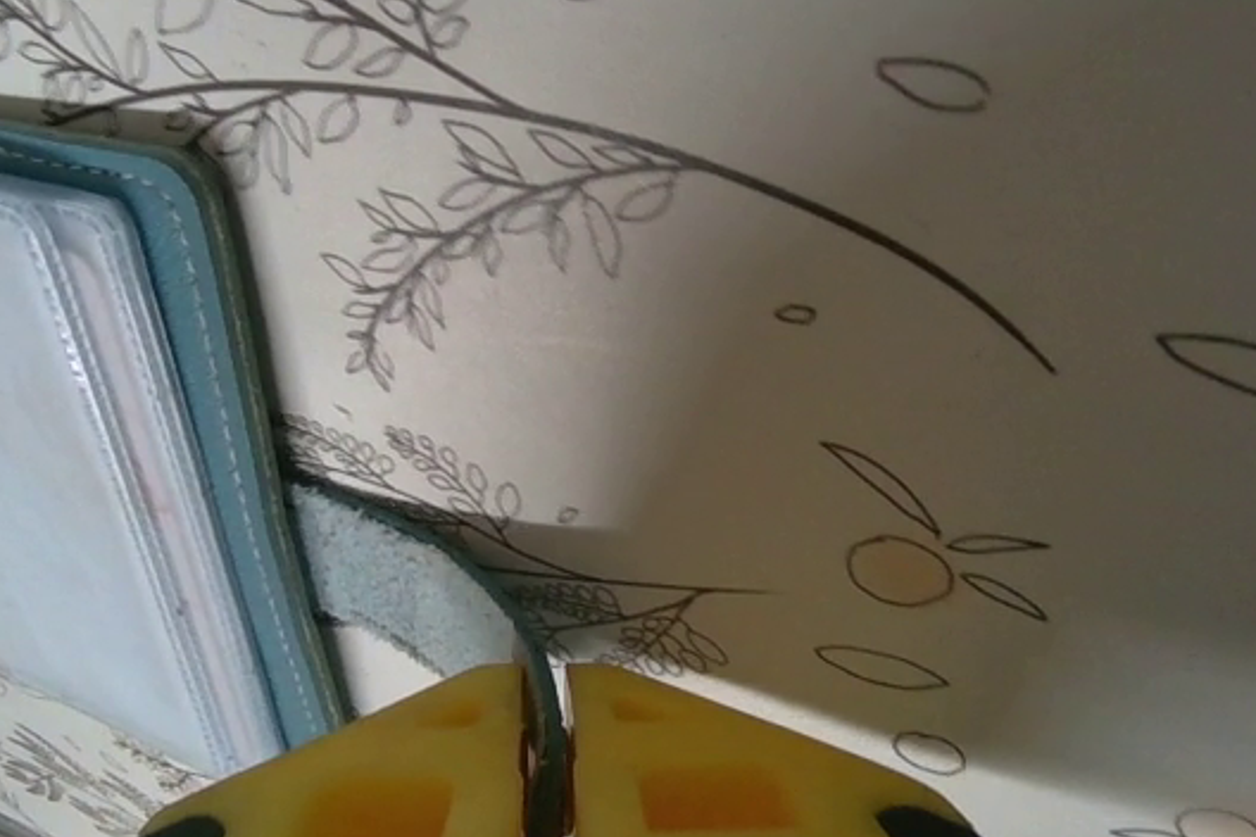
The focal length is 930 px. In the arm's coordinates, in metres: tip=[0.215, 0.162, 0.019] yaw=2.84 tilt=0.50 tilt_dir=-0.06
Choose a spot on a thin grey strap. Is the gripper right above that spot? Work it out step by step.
Thin grey strap: pixel (405, 595)
Going straight down, the gripper lands at: (592, 630)
Offset right in the picture ≈ -0.023 m
Offset up in the picture ≈ -0.003 m
Picture right, in the arm's axes = (cos(yaw), sin(yaw)) = (cos(2.84), sin(2.84)) = (-0.955, 0.297)
Picture up, in the arm's axes = (-sin(yaw), cos(yaw)) = (-0.297, -0.955)
Move = offset right × picture right + offset up × picture up = -0.023 × (-0.955, 0.297) + (-0.003) × (-0.297, -0.955) = (0.023, -0.004) m
Goal = tip + move = (0.215, 0.162) + (0.023, -0.004) = (0.238, 0.158) m
Distance to move = √(0.023² + (-0.004)²) = 0.023 m
Lined up (within 0.02 m)? 0.023 ≥ 0.02, so no
